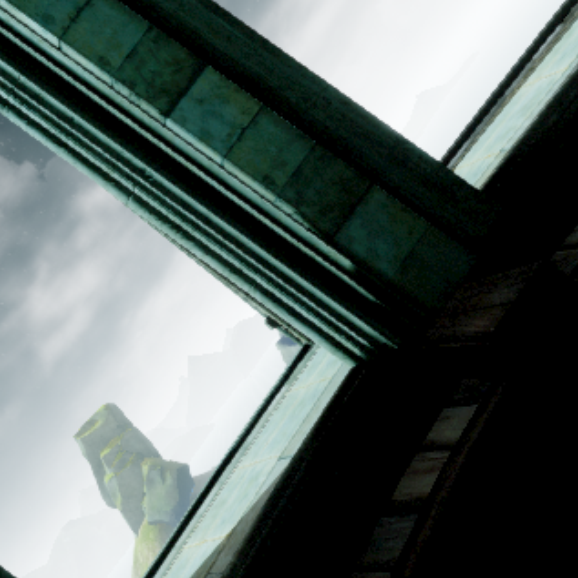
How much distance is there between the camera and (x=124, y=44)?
11.3 ft

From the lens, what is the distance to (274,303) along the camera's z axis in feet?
12.5

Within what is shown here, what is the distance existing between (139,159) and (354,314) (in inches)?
66.4

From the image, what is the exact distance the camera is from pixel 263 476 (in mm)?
4423

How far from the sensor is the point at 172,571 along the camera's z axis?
17.2 feet

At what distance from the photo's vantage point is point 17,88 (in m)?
3.74

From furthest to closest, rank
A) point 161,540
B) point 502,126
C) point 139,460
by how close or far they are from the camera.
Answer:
1. point 139,460
2. point 161,540
3. point 502,126

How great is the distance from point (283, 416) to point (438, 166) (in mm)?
2833

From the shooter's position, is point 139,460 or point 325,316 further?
point 139,460

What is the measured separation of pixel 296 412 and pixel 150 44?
3112 mm

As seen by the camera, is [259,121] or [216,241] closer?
[259,121]

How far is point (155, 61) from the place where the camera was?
345 cm

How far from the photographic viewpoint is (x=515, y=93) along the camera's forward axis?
21.0 feet

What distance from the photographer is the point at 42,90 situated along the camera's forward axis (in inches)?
146

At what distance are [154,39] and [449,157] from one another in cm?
490

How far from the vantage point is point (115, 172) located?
3766 mm

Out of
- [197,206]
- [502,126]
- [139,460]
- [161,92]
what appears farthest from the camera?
[139,460]

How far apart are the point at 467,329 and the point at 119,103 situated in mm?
2414

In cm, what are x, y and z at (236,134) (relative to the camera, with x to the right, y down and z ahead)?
(-32, -89, 345)

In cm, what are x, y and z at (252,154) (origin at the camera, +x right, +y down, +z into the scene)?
(-23, -77, 345)

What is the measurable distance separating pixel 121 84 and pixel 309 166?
1194 mm

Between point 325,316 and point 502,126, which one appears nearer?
point 325,316

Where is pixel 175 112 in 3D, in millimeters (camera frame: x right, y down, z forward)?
(-670, -1018, 3430)
